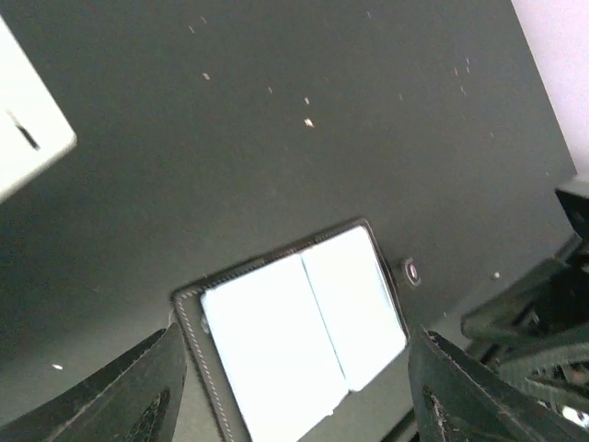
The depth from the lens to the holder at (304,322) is 0.216m.
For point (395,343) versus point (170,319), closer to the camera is point (170,319).
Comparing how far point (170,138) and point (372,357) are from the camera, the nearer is point (170,138).
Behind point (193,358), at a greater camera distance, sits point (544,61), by 0.420m.
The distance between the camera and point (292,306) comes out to 0.214m.
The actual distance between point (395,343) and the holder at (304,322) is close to 0.080m.
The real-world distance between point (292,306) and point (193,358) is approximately 0.062m.
